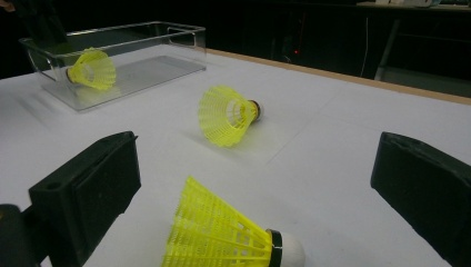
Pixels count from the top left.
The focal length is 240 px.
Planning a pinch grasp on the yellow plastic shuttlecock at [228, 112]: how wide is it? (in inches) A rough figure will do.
2 in
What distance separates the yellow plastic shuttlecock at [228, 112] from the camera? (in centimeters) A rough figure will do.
30 cm
